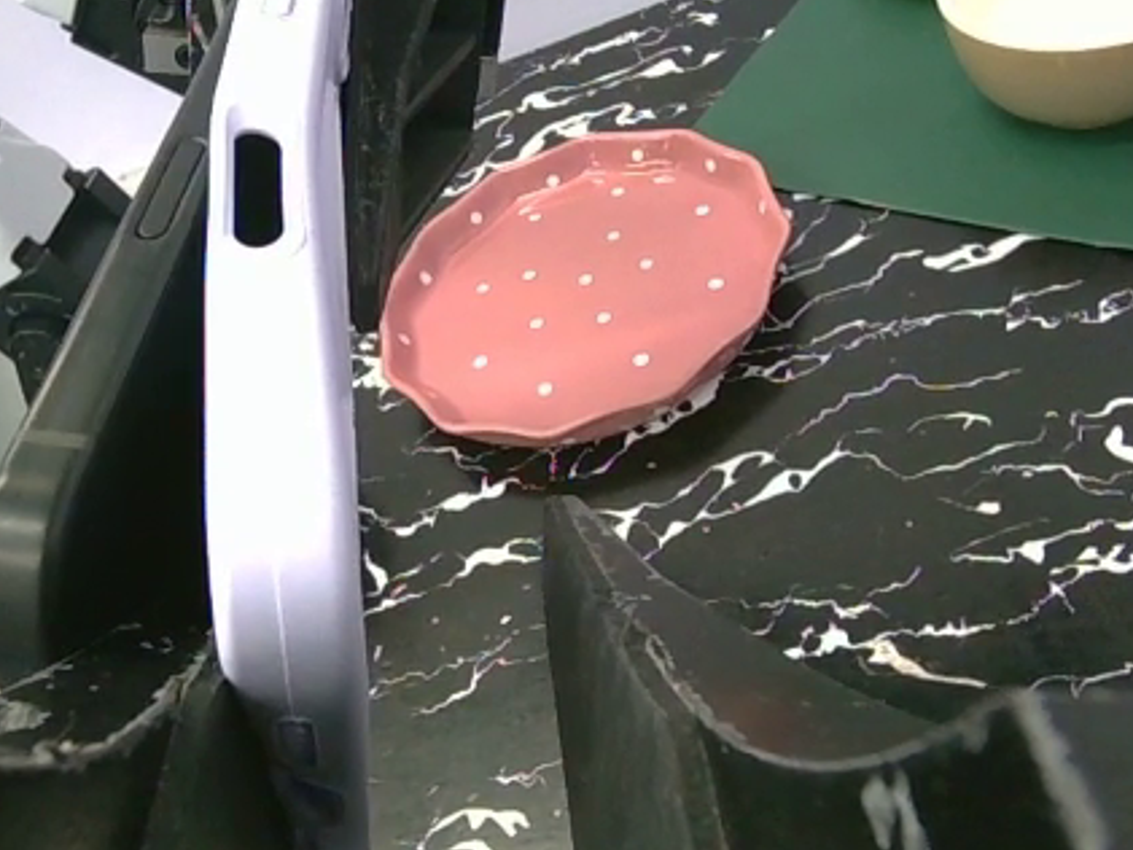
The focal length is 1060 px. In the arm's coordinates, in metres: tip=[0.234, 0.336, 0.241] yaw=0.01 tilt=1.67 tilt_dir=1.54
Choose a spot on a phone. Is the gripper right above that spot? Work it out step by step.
Phone: at (281, 399)
Spot straight below the gripper: (426, 514)
Gap right in the image ~ 0.010 m (measured in the arm's xy plane; from this camera angle, the point appears left of the landing spot)
Gap up in the image ~ -0.033 m (measured in the arm's xy plane; from this camera angle, the point appears above the landing spot)
Image right, in the arm's axes = (cos(yaw), sin(yaw)) = (cos(0.01), sin(0.01)) = (1.000, 0.010)
Image up, in the arm's axes = (-sin(yaw), cos(yaw)) = (-0.010, 1.000)
Move = gap right * image right + gap up * image up = 0.010 * (1.000, 0.010) + (-0.033) * (-0.010, 1.000) = (0.010, -0.033) m
Goal = tip + move = (0.234, 0.336) + (0.010, -0.033) = (0.244, 0.303) m
Distance to move = sqrt(0.010**2 + (-0.033)**2) = 0.034 m
Lined up (within 0.02 m)? 0.034 >= 0.02, so no
